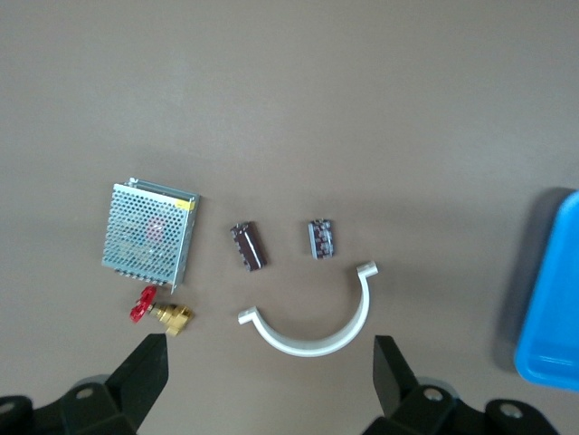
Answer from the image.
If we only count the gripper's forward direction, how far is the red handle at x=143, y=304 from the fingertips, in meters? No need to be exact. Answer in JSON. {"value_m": 0.29}
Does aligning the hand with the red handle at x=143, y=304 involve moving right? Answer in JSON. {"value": false}
